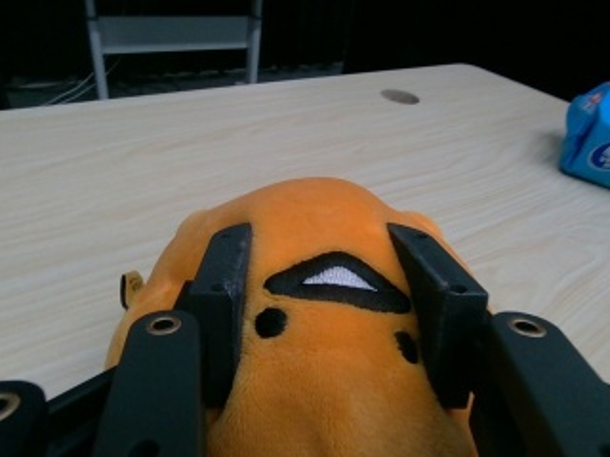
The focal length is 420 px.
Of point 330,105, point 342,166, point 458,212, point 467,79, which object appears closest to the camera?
point 458,212

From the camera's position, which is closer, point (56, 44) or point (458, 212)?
point (458, 212)

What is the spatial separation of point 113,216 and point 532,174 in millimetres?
372

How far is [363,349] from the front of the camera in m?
0.08

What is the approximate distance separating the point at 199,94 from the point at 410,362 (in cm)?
42.3

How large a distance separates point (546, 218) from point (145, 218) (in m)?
0.31

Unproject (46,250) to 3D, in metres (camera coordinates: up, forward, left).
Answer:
(-0.013, 0.234, 0.152)

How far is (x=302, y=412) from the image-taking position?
71 mm

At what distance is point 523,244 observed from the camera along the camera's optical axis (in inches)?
12.30

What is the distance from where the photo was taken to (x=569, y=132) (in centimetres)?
41.3

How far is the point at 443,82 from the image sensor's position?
1.958 feet

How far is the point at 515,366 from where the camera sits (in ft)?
0.20

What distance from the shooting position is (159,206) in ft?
0.92

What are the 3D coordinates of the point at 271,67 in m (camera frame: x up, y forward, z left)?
(0.945, 2.418, 0.198)

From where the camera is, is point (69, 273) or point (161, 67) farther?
point (161, 67)

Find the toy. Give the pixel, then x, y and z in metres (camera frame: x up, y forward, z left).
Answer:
(326,315), at (-0.017, 0.083, -0.004)

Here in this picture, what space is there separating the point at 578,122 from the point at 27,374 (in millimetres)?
472

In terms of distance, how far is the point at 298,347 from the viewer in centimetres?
7.9
